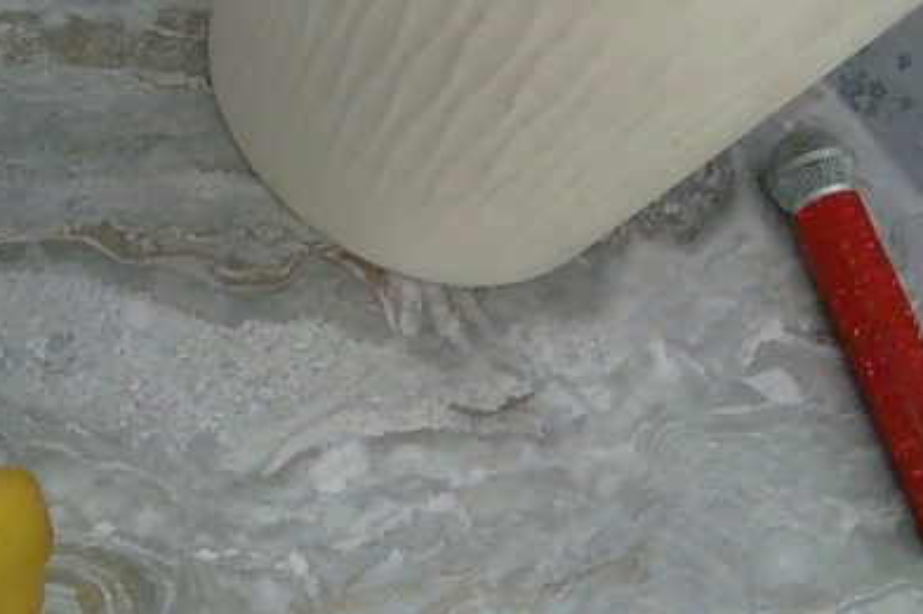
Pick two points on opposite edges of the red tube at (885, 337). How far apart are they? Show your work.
Real size ~ 4.1 cm
Edge pixels: (844, 356), (919, 323)
Size in pixels = sqrt((919 - 844)**2 + (356 - 323)**2) = 82 px
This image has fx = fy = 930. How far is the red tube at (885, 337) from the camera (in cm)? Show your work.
Distance from the camera = focal length * real size / size in pixels = 930 * 4.1 / 82 = 46.5 cm
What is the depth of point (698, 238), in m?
0.50
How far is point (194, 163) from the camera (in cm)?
38.1
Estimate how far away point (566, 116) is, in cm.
29.0
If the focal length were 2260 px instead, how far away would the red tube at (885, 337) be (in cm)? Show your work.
Distance from the camera = focal length * real size / size in pixels = 2260 * 4.1 / 82 = 113.0 cm
